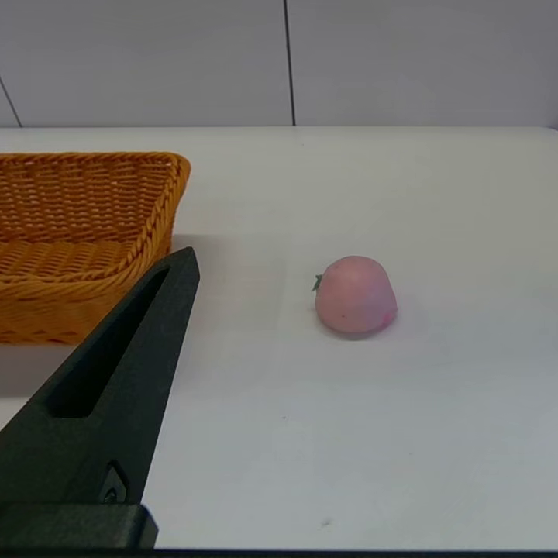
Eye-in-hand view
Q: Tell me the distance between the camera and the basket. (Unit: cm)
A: 47.8 cm
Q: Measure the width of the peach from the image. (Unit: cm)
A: 6.0 cm
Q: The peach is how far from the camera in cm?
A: 35.3 cm
